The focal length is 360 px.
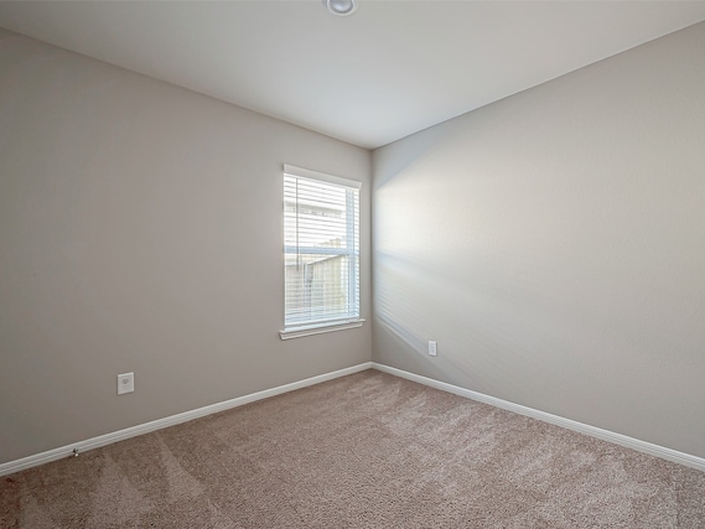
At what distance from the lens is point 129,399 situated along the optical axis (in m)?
2.30

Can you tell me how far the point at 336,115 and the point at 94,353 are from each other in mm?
2456

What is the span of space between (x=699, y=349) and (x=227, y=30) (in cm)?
309

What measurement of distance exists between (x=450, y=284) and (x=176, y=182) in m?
2.30

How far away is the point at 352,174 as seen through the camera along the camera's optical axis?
3654 mm

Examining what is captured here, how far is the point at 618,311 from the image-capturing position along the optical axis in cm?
219

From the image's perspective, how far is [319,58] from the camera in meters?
2.21

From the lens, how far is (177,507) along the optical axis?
163cm

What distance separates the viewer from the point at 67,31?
194cm

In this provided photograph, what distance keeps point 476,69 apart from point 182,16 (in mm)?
1779

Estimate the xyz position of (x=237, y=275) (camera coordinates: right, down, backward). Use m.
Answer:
(-0.91, 0.09, -2.81)

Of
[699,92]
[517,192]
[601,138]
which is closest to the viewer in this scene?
[699,92]

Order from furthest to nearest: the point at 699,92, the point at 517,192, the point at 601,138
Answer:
the point at 517,192, the point at 601,138, the point at 699,92

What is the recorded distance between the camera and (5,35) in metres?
1.91

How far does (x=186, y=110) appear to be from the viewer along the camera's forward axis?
8.37 ft

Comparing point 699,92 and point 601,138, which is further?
point 601,138

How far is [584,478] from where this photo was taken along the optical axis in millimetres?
1829

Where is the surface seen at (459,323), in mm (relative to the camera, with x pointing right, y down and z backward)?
(903, 504, -3020)

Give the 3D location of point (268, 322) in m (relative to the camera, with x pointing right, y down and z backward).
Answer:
(-0.71, 0.49, -2.99)

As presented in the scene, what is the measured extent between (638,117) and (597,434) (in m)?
1.96

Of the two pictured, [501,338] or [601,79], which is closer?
[601,79]

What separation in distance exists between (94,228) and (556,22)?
9.53ft

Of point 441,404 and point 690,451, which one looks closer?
point 690,451
